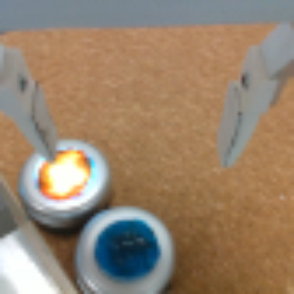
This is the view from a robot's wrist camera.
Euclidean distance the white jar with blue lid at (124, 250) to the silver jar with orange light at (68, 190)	0.06 m
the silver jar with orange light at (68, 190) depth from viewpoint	0.27 m
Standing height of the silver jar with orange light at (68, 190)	0.04 m
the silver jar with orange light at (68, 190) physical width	0.06 m
